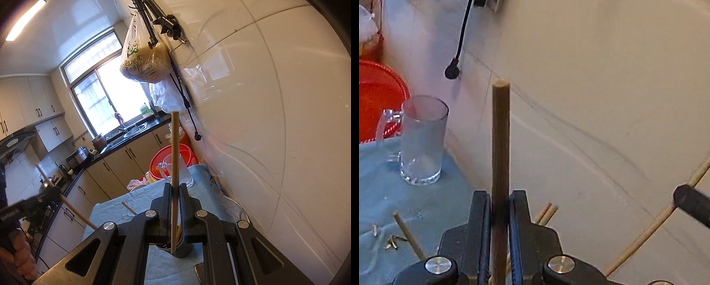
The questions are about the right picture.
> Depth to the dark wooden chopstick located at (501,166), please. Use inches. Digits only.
4.4
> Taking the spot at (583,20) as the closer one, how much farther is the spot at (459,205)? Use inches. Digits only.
3.8
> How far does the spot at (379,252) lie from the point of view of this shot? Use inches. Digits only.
17.4
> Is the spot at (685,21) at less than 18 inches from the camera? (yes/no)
yes
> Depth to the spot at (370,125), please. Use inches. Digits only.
34.9
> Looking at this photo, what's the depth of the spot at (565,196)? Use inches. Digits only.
23.5
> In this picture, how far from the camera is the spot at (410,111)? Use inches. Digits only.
20.6
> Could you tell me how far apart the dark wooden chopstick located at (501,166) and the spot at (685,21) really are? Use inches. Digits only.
13.9
